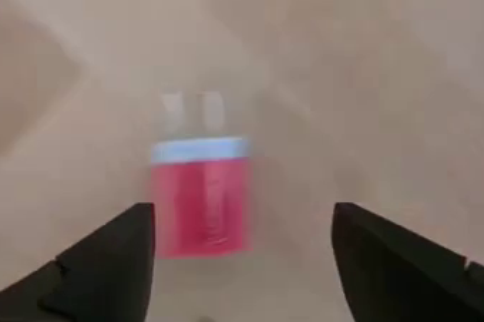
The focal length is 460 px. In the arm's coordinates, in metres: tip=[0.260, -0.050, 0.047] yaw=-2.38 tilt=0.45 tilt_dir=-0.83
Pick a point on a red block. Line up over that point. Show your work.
Red block: at (200, 200)
Going straight down, the gripper lands at: (234, 212)
Error right in the picture ≈ -0.011 m
Error up in the picture ≈ 0.003 m
Picture right, in the arm's axes = (cos(yaw), sin(yaw)) = (cos(-2.38), sin(-2.38)) = (-0.724, -0.690)
Picture up, in the arm's axes = (-sin(yaw), cos(yaw)) = (0.690, -0.724)
Move = error right × picture right + error up × picture up = -0.011 × (-0.724, -0.690) + 0.003 × (0.690, -0.724) = (0.010, 0.005) m
Goal = tip + move = (0.260, -0.050) + (0.010, 0.005) = (0.270, -0.045) m
Length of the move = √(0.010² + 0.005²) = 0.011 m
Lined up already (within 0.02 m)? 0.011 < 0.02, so yes
